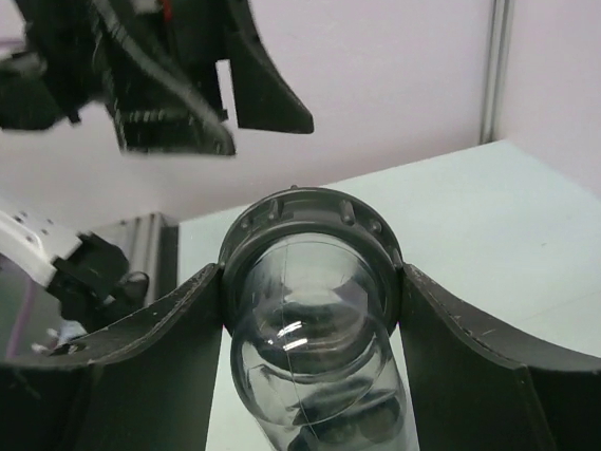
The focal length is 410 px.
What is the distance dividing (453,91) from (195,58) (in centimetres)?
68.4

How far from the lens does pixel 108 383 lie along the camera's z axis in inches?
2.50

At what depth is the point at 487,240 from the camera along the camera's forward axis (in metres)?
0.62

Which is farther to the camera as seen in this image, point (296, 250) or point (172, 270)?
point (172, 270)

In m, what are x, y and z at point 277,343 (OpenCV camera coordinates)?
(-0.007, 0.035, 0.122)

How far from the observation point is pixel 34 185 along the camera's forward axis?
2.517 feet

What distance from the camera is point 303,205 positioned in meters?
0.14

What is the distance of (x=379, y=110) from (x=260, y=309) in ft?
2.50

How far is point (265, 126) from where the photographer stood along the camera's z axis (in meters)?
0.31

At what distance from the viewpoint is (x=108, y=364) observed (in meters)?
0.07

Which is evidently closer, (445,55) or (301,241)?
(301,241)

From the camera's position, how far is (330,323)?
12.3 cm

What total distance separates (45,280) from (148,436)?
1.613 feet

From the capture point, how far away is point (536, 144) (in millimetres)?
755

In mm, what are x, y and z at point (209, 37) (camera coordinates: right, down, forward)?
(-67, -139, 305)

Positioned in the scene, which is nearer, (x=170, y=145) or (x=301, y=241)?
(x=301, y=241)

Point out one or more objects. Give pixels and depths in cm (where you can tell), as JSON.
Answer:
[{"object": "clear curved tube", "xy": [322, 391]}, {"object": "black ribbed nut", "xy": [311, 219], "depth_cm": 13.4}]

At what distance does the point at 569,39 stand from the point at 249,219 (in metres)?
0.71
